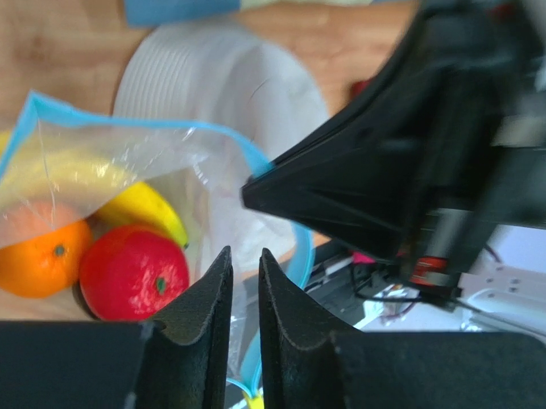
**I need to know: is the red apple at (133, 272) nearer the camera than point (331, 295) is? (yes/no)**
yes

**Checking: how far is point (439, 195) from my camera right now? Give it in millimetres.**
133 millimetres

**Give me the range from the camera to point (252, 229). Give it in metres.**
0.299 metres

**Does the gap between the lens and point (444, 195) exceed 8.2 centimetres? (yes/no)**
yes

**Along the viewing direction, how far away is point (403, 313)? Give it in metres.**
0.677 metres

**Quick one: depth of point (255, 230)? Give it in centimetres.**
30.1 centimetres

